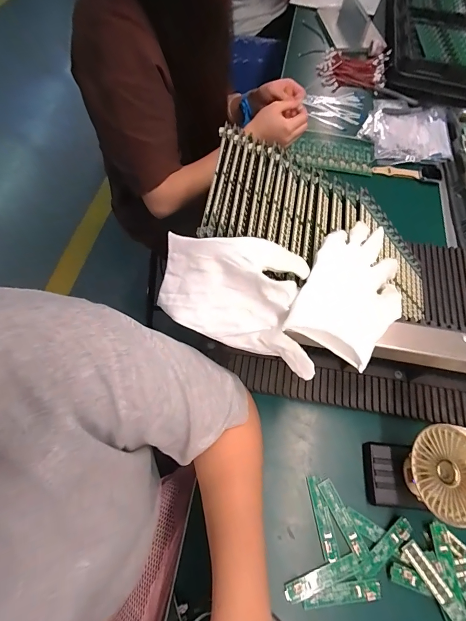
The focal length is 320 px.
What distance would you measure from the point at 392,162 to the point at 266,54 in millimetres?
818

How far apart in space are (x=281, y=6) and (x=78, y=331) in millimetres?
1505

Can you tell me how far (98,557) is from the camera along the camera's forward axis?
10.12 inches

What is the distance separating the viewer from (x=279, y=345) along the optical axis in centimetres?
30.7

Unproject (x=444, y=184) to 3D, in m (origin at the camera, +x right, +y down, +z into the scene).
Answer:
(0.403, -0.240, 0.617)

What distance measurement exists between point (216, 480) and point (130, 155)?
51.7cm

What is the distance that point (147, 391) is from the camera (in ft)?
0.753

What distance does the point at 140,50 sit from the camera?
46.2cm

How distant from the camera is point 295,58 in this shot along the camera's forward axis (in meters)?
0.820

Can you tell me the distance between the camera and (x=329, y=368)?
43.2 centimetres

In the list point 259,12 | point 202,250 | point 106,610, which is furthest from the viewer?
point 259,12

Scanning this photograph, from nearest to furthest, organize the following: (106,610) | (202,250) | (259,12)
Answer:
(202,250) → (106,610) → (259,12)

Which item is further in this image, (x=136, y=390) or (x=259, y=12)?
(x=259, y=12)

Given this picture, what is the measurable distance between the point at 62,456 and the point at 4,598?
4.77 inches

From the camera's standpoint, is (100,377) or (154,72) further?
(154,72)

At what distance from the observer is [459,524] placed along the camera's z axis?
29.3 centimetres

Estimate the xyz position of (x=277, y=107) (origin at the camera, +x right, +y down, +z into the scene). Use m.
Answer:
(0.077, -0.349, 0.556)

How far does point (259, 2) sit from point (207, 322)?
1369 mm

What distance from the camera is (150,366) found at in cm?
22.9

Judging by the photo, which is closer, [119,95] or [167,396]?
[167,396]

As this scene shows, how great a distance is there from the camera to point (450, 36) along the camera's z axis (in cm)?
79.1

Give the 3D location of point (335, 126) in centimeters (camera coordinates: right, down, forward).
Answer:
(22.3, -39.9, 70.3)

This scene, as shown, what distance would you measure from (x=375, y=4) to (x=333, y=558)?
1372mm
